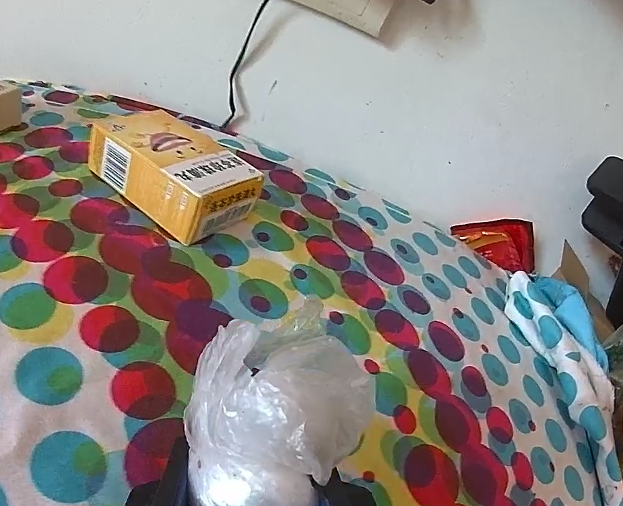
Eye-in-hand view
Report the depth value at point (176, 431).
Looks like 0.123 m.
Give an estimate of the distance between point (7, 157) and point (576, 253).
Roughly 0.465 m in a straight line.
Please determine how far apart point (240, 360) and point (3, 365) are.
I get 0.088 m.
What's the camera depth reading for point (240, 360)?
It's 0.101 m away.
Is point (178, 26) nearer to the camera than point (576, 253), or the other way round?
Going with point (178, 26).
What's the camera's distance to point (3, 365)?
Close to 0.109 m.
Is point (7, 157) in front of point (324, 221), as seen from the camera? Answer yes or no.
yes
